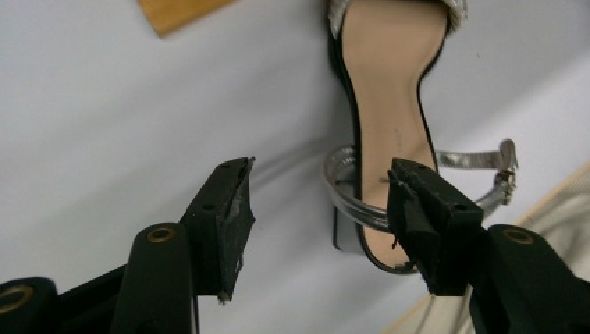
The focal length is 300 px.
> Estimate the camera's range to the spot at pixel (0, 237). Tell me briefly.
It's about 7.2 inches away.
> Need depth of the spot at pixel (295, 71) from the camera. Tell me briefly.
That's 8.7 inches.
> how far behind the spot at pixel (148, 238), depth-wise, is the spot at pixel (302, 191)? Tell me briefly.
That's about 5.7 inches.
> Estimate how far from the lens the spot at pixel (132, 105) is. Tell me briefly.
7.9 inches.
